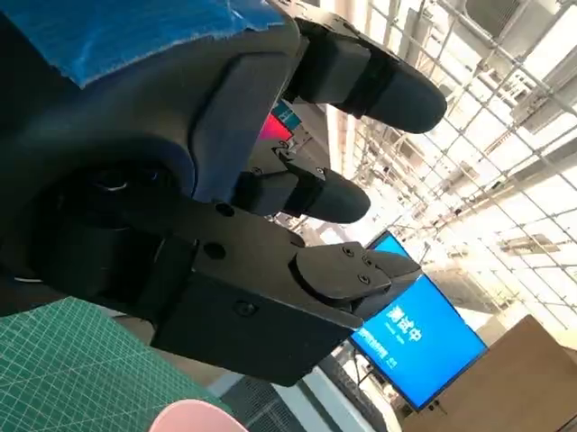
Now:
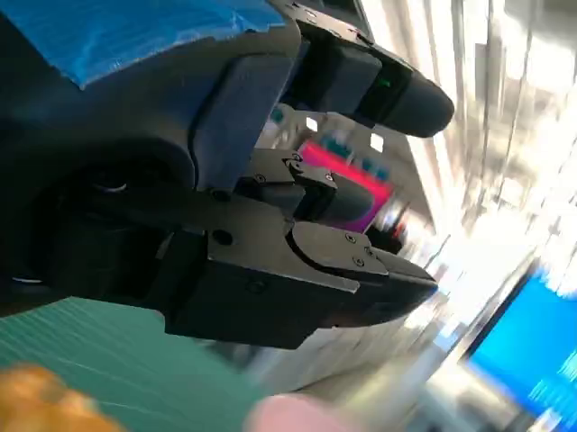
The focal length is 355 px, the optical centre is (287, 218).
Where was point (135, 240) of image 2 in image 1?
on the gripper
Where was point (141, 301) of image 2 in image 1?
on the gripper
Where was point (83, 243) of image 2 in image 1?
on the gripper
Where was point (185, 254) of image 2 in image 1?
on the gripper
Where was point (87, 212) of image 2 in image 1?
on the gripper
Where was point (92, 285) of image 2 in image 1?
on the gripper
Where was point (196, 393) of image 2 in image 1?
out of view
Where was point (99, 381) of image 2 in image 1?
out of view
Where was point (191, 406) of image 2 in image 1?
out of view
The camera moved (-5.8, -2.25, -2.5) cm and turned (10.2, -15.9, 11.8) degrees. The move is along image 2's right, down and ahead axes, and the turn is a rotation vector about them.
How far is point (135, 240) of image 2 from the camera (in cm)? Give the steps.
Match in image 1: it moves with the camera, so can't triangulate
Estimated depth ≈ 6.0 cm
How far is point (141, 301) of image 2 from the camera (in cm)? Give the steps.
Match in image 1: it moves with the camera, so can't triangulate
Estimated depth ≈ 6.8 cm
